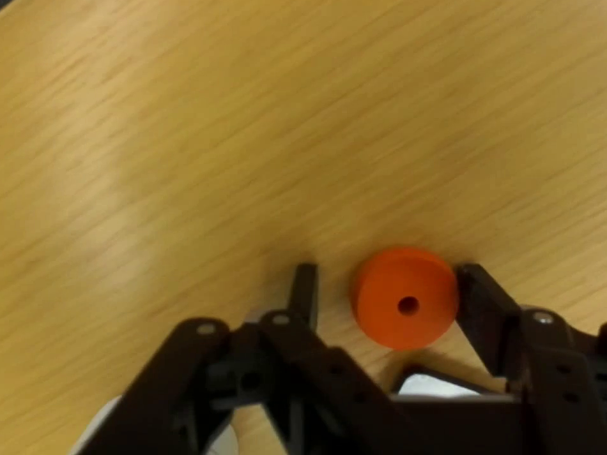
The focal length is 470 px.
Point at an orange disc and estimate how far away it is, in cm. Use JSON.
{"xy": [404, 290], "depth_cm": 15.7}
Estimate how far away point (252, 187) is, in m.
0.154
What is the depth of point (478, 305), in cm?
15.3
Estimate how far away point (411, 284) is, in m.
0.157
